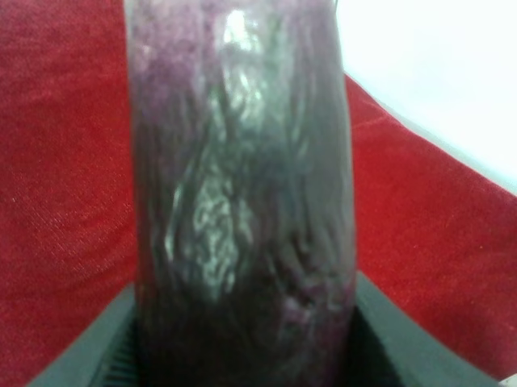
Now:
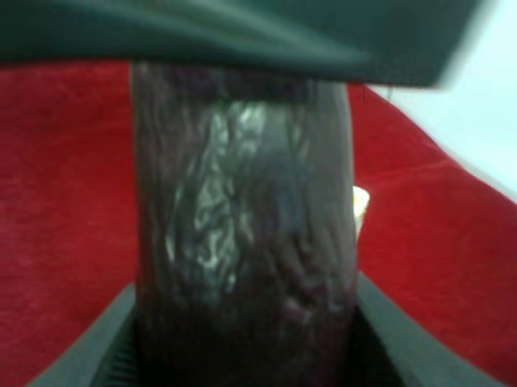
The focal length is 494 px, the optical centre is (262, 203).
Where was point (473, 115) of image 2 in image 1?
[407, 69]
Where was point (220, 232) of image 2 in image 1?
moved
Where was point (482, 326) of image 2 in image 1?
[413, 277]
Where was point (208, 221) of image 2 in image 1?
moved
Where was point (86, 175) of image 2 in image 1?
[10, 147]
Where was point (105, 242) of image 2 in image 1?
[31, 215]
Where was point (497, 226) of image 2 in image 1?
[430, 180]
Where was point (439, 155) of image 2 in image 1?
[378, 111]
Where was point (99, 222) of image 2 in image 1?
[25, 194]
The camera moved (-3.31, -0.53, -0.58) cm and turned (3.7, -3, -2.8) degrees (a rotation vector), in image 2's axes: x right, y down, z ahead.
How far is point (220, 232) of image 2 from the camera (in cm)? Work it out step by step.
In image 1: it moved, so can't triangulate
Estimated depth ≈ 8.8 cm
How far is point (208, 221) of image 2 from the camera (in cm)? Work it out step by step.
In image 1: it moved, so can't triangulate
Estimated depth ≈ 8.7 cm
